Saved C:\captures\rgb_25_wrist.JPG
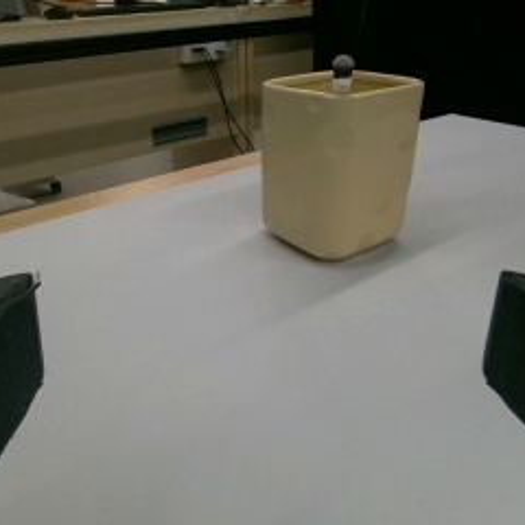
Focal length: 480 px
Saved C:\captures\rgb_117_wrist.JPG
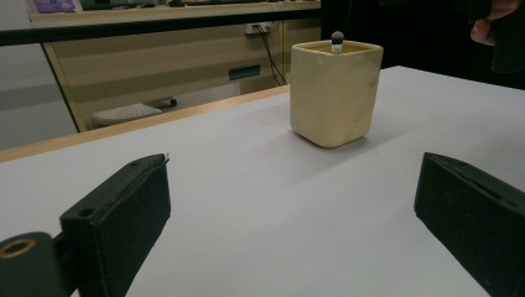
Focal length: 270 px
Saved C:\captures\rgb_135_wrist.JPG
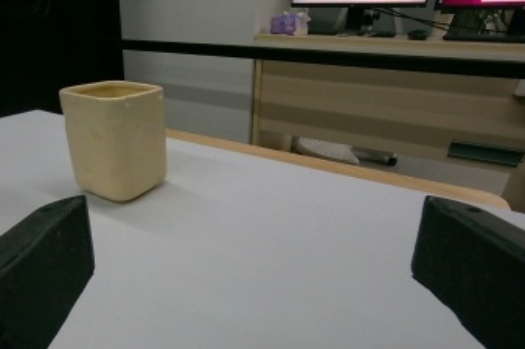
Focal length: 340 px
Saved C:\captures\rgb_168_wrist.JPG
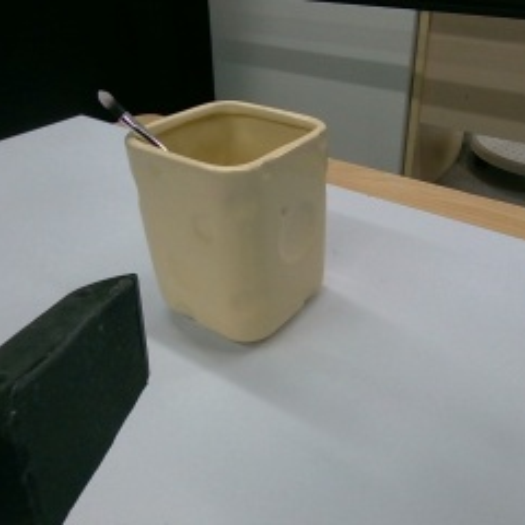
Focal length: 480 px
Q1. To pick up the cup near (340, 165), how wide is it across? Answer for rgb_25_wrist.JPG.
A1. 9.7 centimetres.

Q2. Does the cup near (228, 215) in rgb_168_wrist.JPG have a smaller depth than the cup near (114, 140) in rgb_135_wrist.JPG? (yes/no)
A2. Yes.

